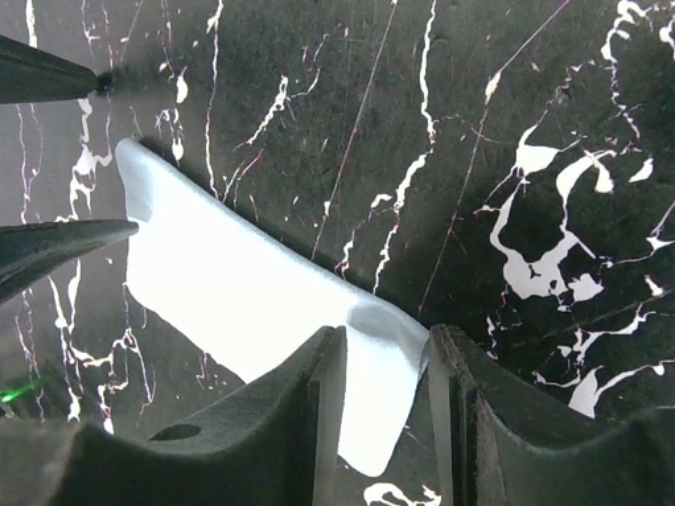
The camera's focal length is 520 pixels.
Compared with the jaws, the cloth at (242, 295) is off to the left.
Along where the gripper points, the separation between its tips and the cloth is thirty-four millimetres.
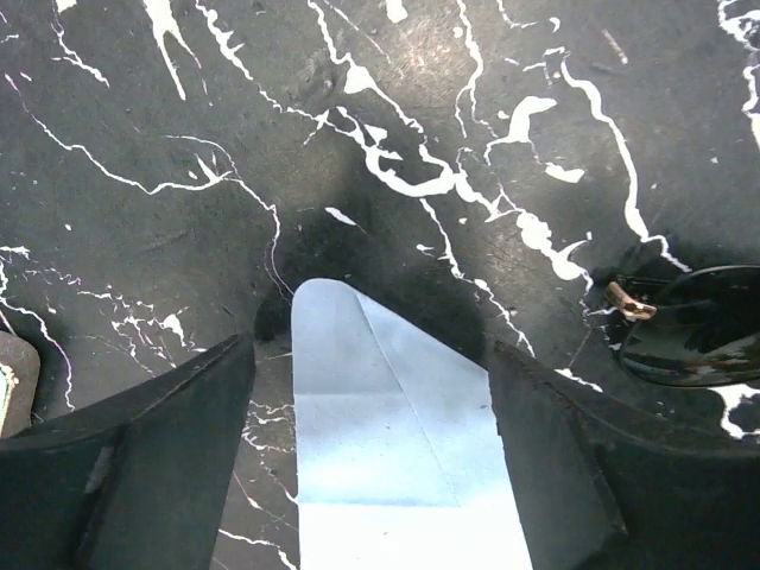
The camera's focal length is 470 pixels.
Compared with the jaws, the light-blue cloth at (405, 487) is off to the right.
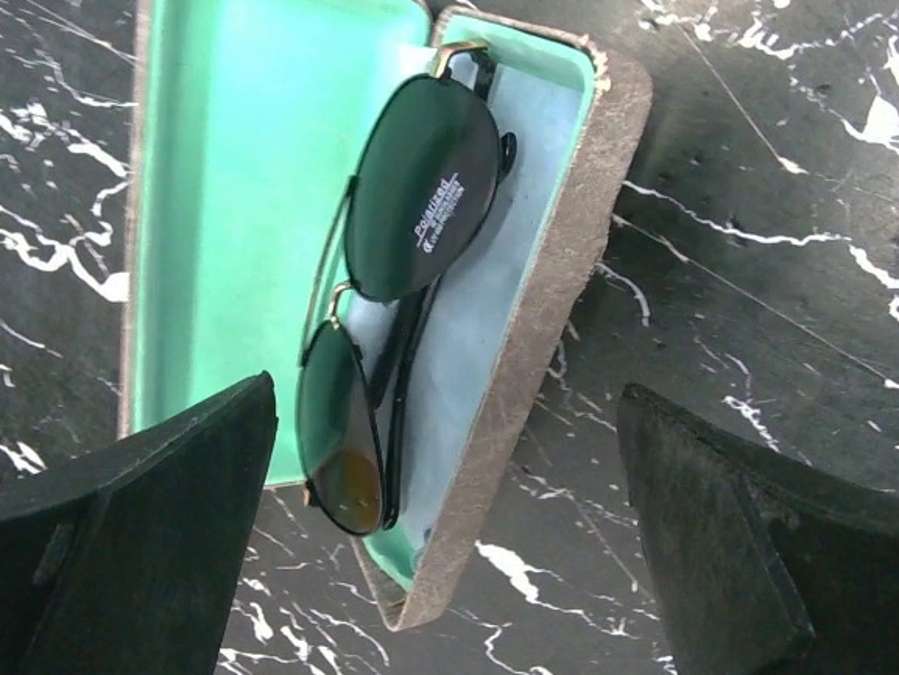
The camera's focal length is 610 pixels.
Compared with the jaws, the case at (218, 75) is off to the left.
